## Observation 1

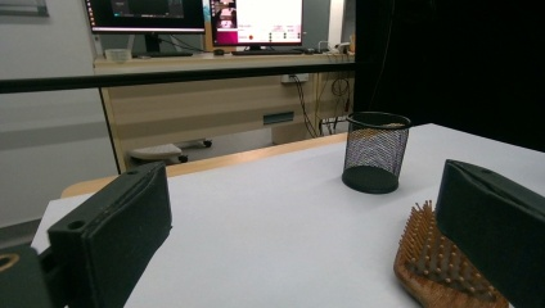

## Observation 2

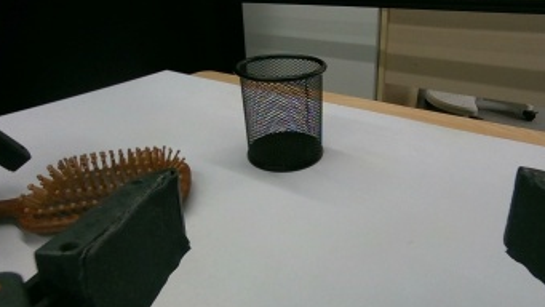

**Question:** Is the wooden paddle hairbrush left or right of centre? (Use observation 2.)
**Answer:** left

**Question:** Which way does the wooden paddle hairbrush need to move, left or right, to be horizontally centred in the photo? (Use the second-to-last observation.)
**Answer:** left

